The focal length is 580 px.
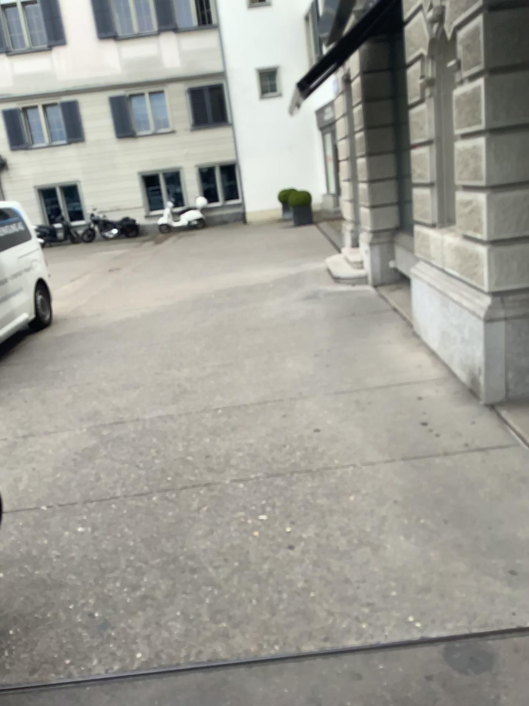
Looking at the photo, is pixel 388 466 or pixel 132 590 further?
pixel 388 466

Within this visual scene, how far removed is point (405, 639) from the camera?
6.77 feet

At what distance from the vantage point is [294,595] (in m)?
2.38

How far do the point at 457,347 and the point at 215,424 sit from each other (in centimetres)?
187

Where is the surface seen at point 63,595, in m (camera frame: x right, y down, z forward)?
(-0.90, 1.13, 2.59)

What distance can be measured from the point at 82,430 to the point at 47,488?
90 centimetres

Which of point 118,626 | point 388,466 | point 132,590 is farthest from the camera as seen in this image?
point 388,466

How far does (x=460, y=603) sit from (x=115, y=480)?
218 centimetres

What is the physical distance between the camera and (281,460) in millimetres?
3521

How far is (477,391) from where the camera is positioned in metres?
3.88

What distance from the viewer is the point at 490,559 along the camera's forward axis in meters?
2.40

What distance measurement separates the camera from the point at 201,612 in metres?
2.37

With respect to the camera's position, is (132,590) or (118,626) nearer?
(118,626)

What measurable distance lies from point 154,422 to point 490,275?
260 centimetres

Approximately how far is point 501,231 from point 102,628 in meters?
2.97

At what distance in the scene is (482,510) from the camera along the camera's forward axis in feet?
8.97

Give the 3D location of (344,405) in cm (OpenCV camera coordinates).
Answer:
(59, 44, 421)

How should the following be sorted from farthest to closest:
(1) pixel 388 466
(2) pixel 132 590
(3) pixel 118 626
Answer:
(1) pixel 388 466
(2) pixel 132 590
(3) pixel 118 626

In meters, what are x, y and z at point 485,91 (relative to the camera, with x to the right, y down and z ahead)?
(1.28, -1.46, 3.31)

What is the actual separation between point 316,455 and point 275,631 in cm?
141

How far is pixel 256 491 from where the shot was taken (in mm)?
3213

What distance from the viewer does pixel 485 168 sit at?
3.40m

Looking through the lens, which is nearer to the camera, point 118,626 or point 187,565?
point 118,626
